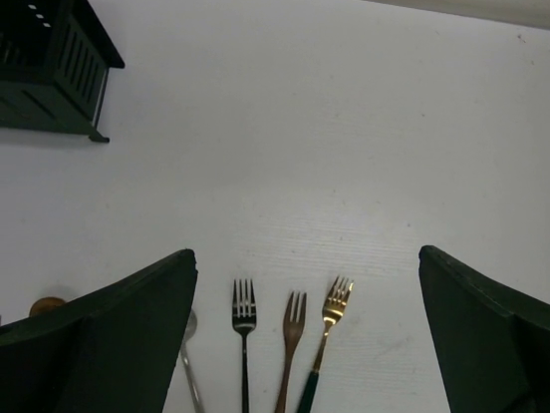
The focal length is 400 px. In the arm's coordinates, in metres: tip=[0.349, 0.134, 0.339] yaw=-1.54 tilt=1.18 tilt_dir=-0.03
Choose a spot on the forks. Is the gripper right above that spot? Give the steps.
Forks: at (292, 327)
Where the gripper would land: (281, 303)
Error right in the picture ≈ 0.012 m
Error up in the picture ≈ -0.025 m
Picture right, in the arm's axes = (cos(yaw), sin(yaw)) = (cos(-1.54), sin(-1.54)) = (0.031, -1.000)
Picture up, in the arm's axes = (-sin(yaw), cos(yaw)) = (1.000, 0.031)
Move = error right × picture right + error up × picture up = 0.012 × (0.031, -1.000) + (-0.025) × (1.000, 0.031) = (-0.025, -0.013) m
Goal = tip + move = (0.349, 0.134) + (-0.025, -0.013) = (0.324, 0.121) m
Distance to move = √((-0.025)² + (-0.013)²) = 0.028 m
Lined up (within 0.02 m)? 0.028 ≥ 0.02, so no
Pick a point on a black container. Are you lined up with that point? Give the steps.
Black container: at (50, 58)
Where the gripper would land: (281, 303)
Error right in the picture ≈ -0.210 m
Error up in the picture ≈ 0.201 m
Picture right, in the arm's axes = (cos(yaw), sin(yaw)) = (cos(-1.54), sin(-1.54)) = (0.031, -1.000)
Picture up, in the arm's axes = (-sin(yaw), cos(yaw)) = (1.000, 0.031)
Move = error right × picture right + error up × picture up = -0.210 × (0.031, -1.000) + 0.201 × (1.000, 0.031) = (0.194, 0.216) m
Goal = tip + move = (0.349, 0.134) + (0.194, 0.216) = (0.543, 0.350) m
Distance to move = √(0.194² + 0.216²) = 0.290 m
Lined up (within 0.02 m)? 0.290 ≥ 0.02, so no
